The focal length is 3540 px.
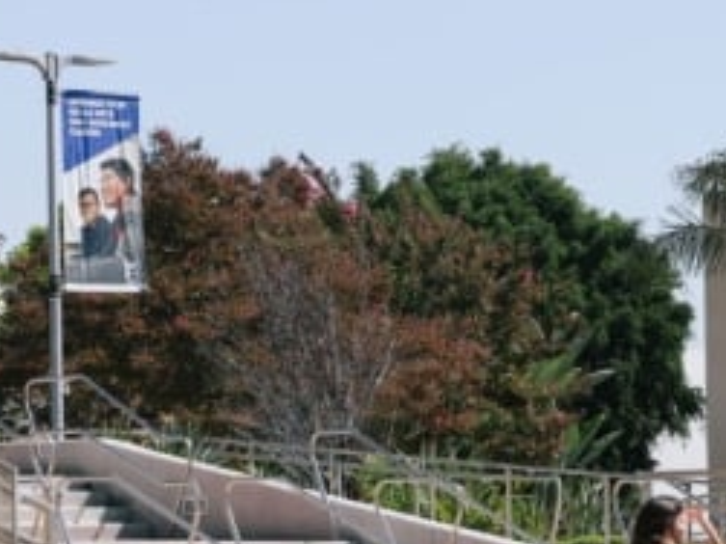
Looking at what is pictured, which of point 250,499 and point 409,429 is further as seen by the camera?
point 409,429

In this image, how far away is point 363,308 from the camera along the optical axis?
5970 centimetres

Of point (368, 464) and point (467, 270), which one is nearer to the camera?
point (368, 464)

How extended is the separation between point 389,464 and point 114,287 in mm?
5001

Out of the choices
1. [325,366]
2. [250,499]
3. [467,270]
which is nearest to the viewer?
[250,499]

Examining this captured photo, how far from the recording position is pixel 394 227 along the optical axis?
2806 inches

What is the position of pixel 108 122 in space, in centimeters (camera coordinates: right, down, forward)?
(-279, -163, 3872)

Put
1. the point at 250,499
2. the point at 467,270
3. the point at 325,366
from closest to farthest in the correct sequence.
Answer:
the point at 250,499 → the point at 325,366 → the point at 467,270

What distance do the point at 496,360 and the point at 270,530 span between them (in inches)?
1430

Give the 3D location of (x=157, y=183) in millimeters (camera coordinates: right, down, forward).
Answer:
(-3717, -1597, 64015)

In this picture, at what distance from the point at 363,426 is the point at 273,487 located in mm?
24926

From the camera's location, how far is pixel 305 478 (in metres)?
38.8

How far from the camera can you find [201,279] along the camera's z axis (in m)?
61.1

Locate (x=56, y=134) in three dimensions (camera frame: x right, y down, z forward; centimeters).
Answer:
(-334, -149, 3845)

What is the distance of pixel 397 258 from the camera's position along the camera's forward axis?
69467mm

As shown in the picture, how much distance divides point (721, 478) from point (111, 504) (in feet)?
21.8

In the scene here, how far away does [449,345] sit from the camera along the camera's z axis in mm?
59626

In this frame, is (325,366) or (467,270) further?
(467,270)

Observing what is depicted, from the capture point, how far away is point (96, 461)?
32.0m

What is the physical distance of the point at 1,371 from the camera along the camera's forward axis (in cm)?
6166

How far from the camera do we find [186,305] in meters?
61.0

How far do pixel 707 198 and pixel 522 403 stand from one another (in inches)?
437

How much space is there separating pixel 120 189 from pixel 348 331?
1873 cm
